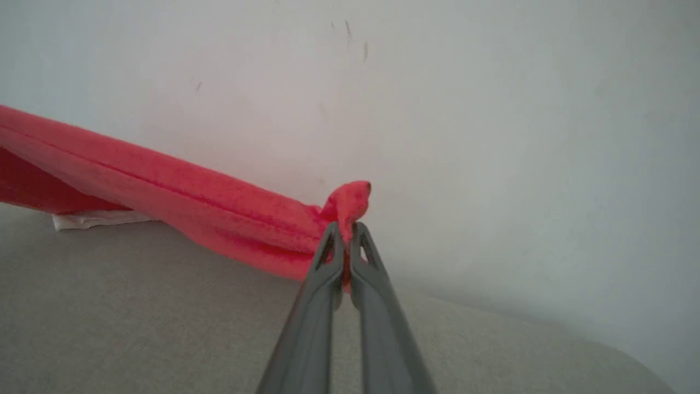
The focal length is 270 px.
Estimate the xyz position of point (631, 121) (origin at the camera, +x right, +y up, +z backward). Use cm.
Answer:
(26.0, 8.8, -23.6)

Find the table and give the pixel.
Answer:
[137, 306]

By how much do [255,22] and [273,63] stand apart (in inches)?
1.56

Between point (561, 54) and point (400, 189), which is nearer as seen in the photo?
point (561, 54)

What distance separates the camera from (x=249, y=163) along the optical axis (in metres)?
0.374

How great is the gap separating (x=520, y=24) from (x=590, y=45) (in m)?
0.061

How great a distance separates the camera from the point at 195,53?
300mm

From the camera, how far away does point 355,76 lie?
10.82 inches

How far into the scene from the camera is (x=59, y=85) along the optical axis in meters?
0.379

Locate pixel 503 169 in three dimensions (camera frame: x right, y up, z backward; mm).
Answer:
(167, 52, -292)

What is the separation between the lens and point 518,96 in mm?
249

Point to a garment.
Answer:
(164, 186)

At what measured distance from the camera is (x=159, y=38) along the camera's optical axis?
29.9 cm

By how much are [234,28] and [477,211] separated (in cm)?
34.3

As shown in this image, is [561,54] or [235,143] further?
[235,143]

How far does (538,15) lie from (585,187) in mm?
180

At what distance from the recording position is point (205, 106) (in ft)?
1.111

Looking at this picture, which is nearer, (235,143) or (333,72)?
(333,72)

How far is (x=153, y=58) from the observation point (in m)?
0.316
